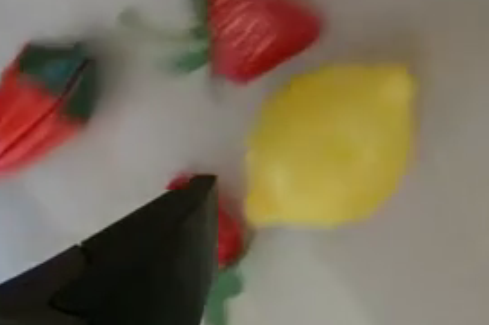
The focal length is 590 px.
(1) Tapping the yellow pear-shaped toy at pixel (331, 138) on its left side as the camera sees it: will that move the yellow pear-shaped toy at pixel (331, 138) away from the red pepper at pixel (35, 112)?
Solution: Yes.
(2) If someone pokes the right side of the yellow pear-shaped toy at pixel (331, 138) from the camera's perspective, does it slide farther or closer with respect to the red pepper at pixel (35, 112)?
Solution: Closer.
